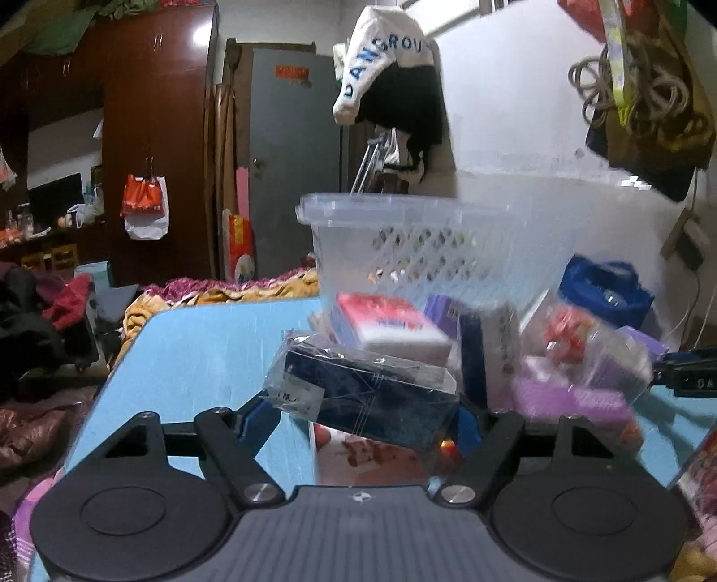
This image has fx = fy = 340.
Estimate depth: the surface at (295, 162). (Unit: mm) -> 2448
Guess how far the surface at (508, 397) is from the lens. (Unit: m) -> 0.164
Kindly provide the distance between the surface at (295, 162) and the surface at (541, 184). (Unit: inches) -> 82.5
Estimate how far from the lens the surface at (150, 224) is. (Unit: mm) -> 1871
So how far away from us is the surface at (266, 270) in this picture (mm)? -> 2643
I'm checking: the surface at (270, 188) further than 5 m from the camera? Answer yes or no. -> No
